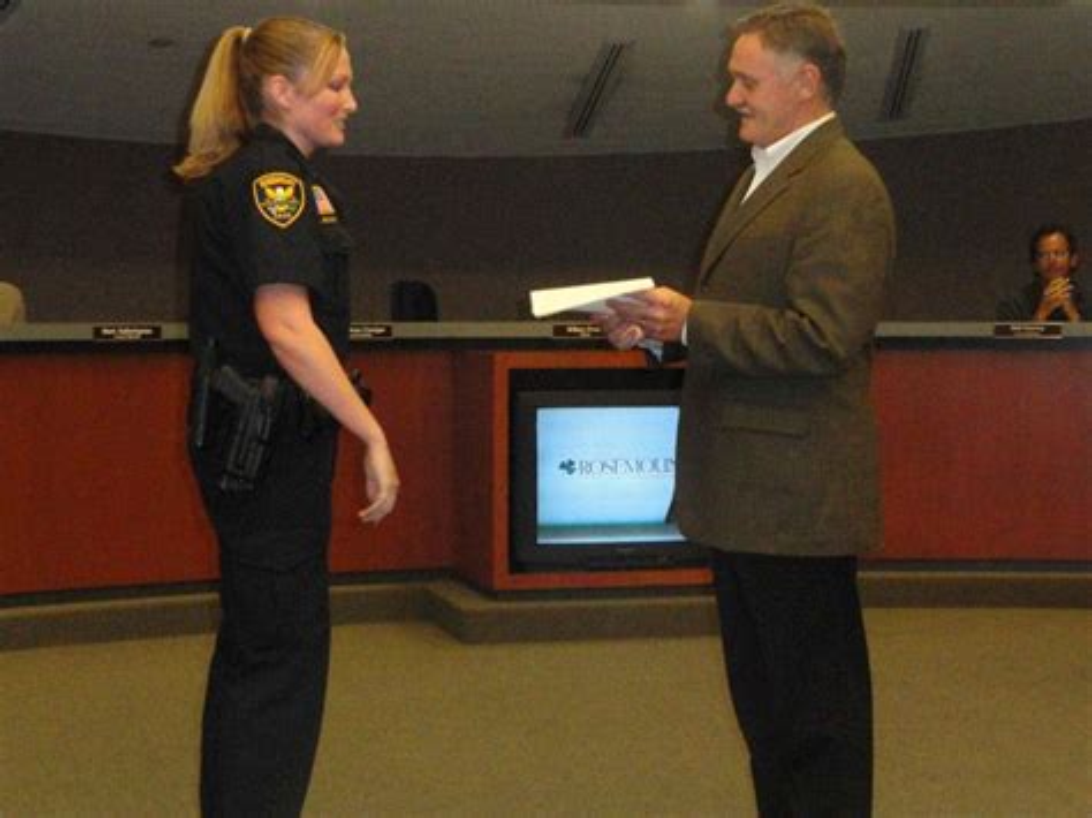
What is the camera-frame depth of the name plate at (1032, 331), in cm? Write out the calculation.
Edge pixels: (992, 329), (1062, 329)
True size across the view ≈ 23.8 cm
Size in pixels = 1062 − 992 = 70 px
Focal length ≈ 1530 px
Depth = focal length × true size / size in pixels = 1530 × 23.8 / 70 = 520.2 cm
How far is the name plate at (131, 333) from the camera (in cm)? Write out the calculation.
Edge pixels: (92, 332), (162, 332)
True size across the view ≈ 21.8 cm
Size in pixels = 162 − 92 = 70 px
Depth = focal length × true size / size in pixels = 1530 × 21.8 / 70 = 476.5 cm
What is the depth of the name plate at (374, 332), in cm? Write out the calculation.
Edge pixels: (349, 331), (393, 331)
True size across the view ≈ 14.6 cm
Size in pixels = 393 − 349 = 44 px
Depth = focal length × true size / size in pixels = 1530 × 14.6 / 44 = 507.7 cm
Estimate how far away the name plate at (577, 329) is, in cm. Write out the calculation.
Edge pixels: (551, 330), (601, 330)
True size across the view ≈ 16.7 cm
Size in pixels = 601 − 551 = 50 px
Depth = focal length × true size / size in pixels = 1530 × 16.7 / 50 = 511.0 cm
